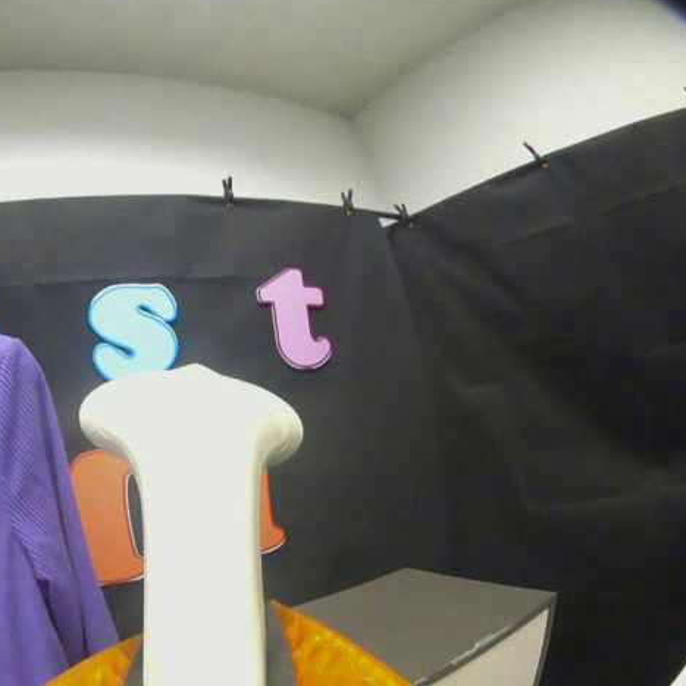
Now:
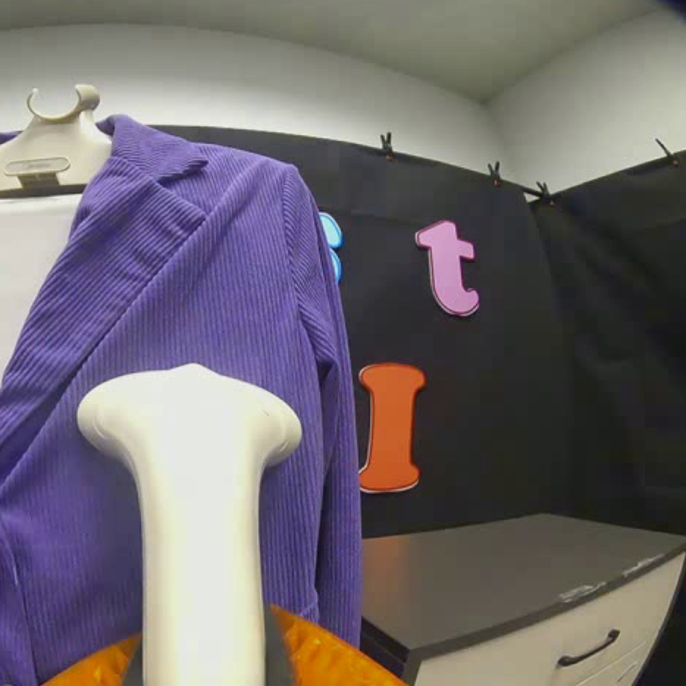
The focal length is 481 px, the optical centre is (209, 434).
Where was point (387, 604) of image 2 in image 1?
out of view
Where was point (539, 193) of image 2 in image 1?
[397, 216]
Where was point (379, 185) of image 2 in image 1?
[218, 240]
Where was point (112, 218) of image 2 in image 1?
out of view
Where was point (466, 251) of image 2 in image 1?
[314, 298]
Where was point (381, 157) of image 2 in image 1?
[221, 207]
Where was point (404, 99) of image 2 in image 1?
[261, 126]
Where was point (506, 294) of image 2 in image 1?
[362, 333]
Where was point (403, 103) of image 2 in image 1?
[259, 131]
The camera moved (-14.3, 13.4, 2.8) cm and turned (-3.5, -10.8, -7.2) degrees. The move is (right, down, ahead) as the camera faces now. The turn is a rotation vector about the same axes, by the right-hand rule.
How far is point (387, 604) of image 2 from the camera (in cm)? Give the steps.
Match in image 1: out of view, so can't triangulate
Depth by eye: about 39.7 cm
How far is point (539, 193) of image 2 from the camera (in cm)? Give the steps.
Match in image 1: (397, 216)
Lens distortion: too large to triangulate
Depth by eye: about 111.6 cm
